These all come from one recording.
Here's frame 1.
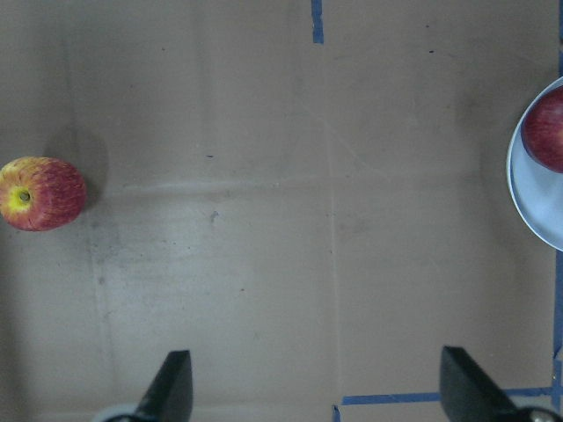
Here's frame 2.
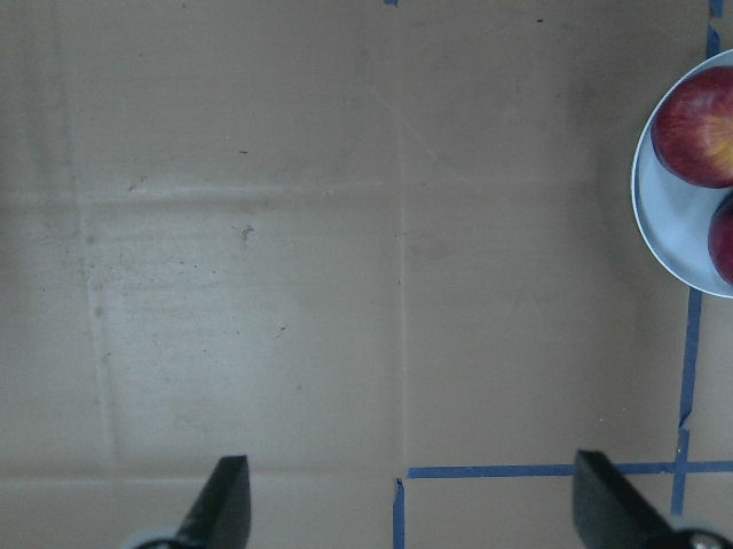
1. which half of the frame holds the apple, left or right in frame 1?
left
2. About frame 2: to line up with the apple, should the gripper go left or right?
right
